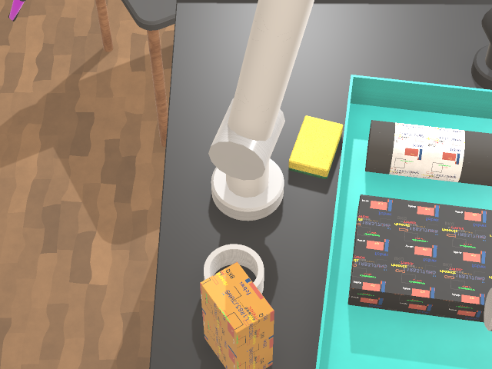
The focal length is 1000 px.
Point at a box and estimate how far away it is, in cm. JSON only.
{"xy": [237, 320], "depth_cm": 137.0}
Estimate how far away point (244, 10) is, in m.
1.952
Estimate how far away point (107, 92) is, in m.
2.730
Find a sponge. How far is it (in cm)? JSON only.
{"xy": [315, 147], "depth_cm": 172.4}
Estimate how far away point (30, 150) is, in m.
2.618
